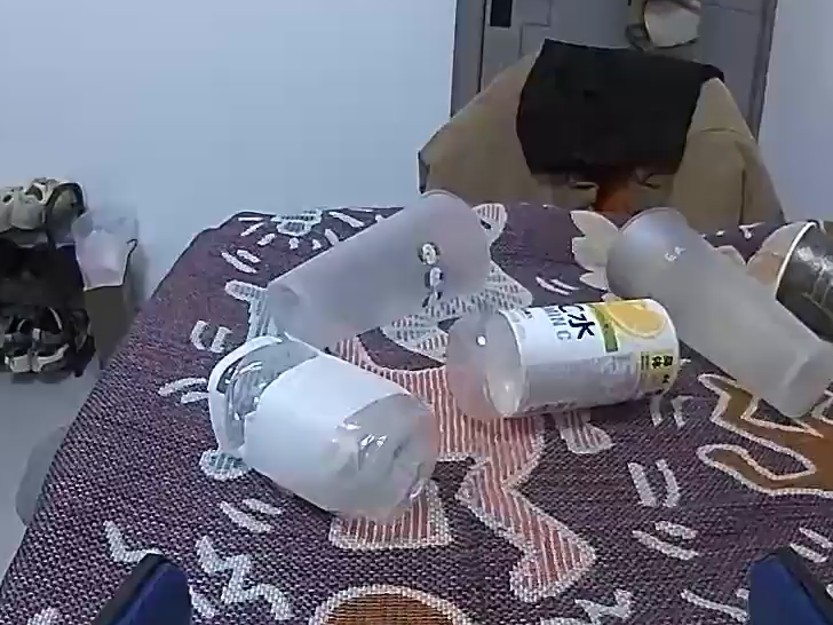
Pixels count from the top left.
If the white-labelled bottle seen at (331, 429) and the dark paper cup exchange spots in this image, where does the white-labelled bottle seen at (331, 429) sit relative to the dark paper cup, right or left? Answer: right
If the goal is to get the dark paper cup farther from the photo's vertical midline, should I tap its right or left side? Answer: left
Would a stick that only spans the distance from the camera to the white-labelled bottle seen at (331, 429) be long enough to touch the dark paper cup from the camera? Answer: no
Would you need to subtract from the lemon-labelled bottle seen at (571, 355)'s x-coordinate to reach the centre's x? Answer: yes
